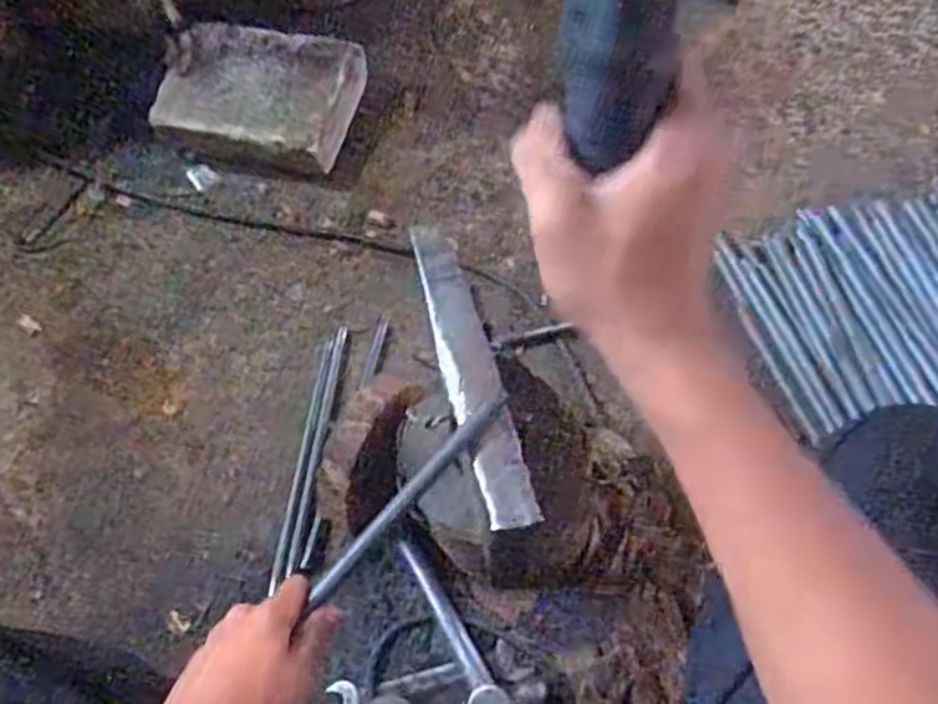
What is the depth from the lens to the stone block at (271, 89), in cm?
119.8
